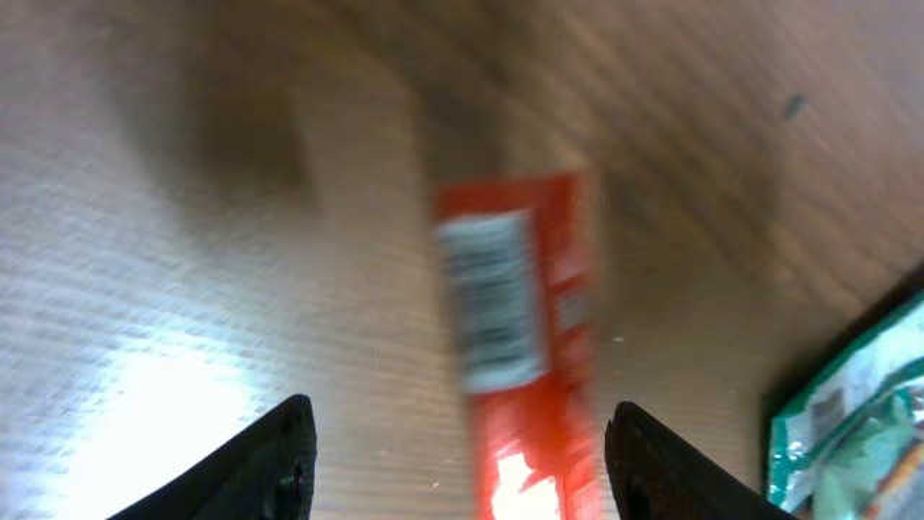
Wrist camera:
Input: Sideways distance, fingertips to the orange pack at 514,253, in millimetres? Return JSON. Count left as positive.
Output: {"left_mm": -19}
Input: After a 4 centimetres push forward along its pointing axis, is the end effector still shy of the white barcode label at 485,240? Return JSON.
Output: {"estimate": true}
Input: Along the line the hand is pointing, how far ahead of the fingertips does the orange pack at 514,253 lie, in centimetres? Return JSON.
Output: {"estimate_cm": 8.9}
